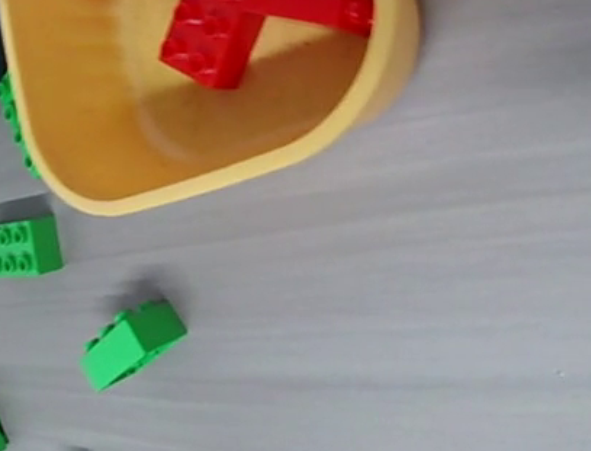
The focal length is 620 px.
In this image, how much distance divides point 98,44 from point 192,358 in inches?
6.24

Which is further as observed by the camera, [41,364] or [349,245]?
[41,364]

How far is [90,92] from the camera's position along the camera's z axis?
0.259 meters

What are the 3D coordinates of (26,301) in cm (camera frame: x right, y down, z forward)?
(-16.8, 4.5, 35.7)

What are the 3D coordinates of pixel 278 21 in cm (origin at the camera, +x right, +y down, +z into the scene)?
(-0.6, -8.3, 24.0)

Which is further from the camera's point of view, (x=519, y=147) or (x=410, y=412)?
(x=410, y=412)

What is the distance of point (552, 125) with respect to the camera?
0.199 metres

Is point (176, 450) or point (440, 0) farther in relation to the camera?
point (176, 450)

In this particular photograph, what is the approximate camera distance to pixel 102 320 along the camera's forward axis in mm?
324

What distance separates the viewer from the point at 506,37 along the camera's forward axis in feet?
0.660

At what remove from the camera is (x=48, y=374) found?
35.9cm

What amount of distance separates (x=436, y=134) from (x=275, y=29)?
0.078m

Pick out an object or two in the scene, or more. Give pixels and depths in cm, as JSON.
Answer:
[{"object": "table", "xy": [553, 290], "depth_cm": 20.6}]

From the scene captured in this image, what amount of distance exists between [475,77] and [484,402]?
122 mm

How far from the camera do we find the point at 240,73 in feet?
0.818

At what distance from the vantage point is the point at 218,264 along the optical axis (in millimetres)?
277

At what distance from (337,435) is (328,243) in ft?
0.281

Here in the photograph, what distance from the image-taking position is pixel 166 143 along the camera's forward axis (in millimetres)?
272
